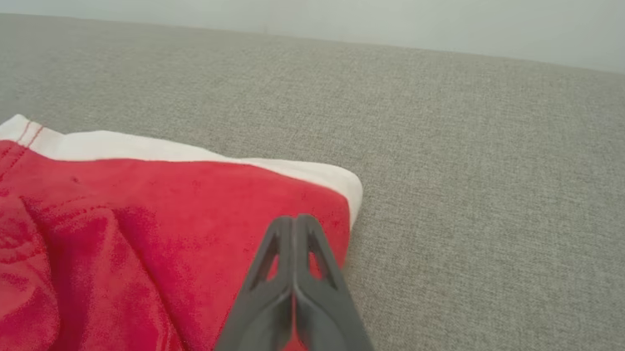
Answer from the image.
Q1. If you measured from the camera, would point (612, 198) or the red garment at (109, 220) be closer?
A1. The red garment at (109, 220)

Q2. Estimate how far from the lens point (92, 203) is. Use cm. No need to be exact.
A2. 15 centimeters

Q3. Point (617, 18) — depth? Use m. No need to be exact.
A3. 0.41 meters

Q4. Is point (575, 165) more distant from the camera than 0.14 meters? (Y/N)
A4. Y

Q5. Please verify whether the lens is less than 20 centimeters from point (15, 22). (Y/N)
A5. N

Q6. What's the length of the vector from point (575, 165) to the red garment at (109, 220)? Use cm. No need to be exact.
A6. 23 centimeters

